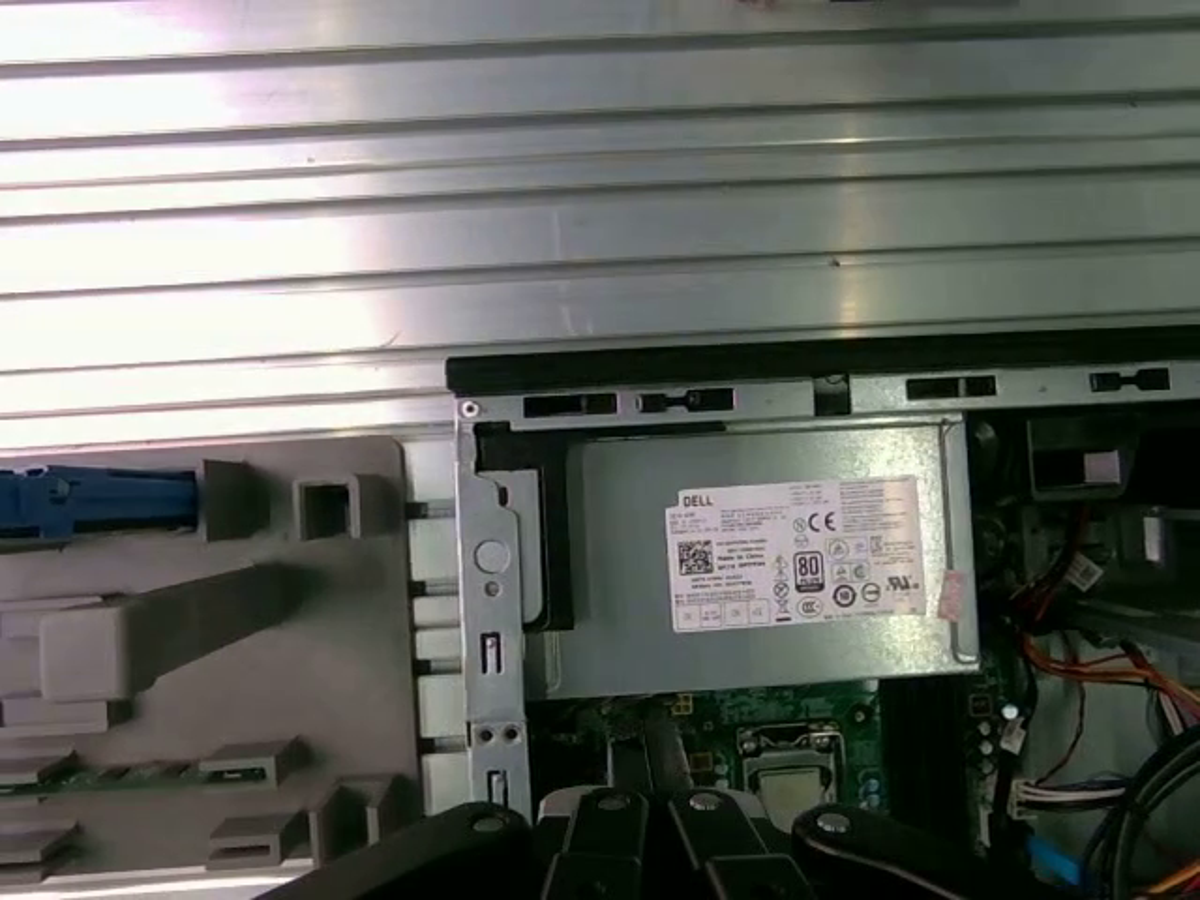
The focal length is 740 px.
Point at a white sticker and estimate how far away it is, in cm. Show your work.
Position in the image: (801, 552)
Endpoints: (668, 562), (918, 543)
Apparent size = √((918 - 668)² + (562 - 543)²) = 251 px
True size ≈ 7.6 cm
Depth = focal length × true size / apparent size = 740 × 7.6 / 251 = 22.4 cm
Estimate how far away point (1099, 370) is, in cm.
21.7
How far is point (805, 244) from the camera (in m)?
0.386
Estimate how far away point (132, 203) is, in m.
0.379
